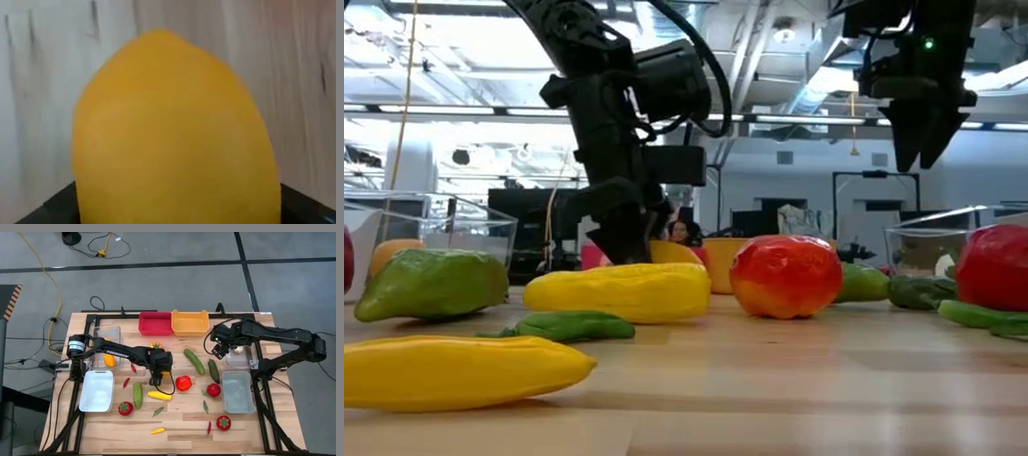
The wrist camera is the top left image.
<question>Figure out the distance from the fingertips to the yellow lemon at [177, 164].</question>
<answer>4.5 cm</answer>
